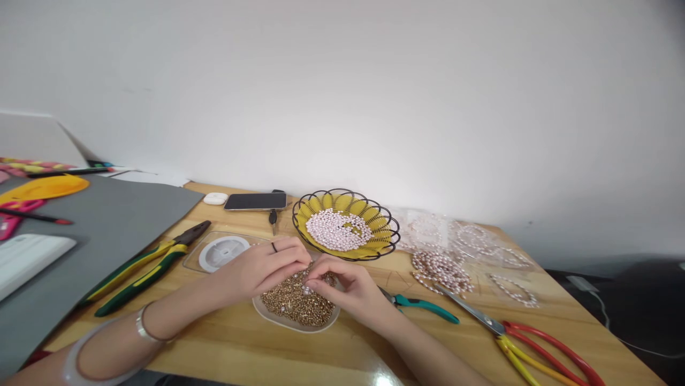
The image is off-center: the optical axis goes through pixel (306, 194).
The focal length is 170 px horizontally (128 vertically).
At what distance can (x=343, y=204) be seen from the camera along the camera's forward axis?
41.6cm

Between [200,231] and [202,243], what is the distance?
0.123 feet

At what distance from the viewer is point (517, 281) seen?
1.064ft

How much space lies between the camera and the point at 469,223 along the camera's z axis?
447 mm

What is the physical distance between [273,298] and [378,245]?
0.706ft

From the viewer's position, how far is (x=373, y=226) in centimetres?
37.1

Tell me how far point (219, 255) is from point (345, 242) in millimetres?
236

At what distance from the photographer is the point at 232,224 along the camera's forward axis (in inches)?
14.51

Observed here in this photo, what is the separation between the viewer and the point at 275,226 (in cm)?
37.5

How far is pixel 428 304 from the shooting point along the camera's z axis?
0.26m

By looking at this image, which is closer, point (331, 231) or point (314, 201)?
point (331, 231)

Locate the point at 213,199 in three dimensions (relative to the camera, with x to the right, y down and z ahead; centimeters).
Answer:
(-22.4, 1.7, 40.4)

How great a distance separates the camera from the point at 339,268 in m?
0.22

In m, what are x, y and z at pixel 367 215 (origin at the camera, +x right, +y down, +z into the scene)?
(0.144, 0.068, 0.391)

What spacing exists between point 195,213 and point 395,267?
0.45m

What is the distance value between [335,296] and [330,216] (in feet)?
0.71

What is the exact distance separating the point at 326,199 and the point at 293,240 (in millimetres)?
222

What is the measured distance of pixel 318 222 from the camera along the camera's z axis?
0.37 metres

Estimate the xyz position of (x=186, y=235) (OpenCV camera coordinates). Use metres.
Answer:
(-0.227, 0.105, 0.315)
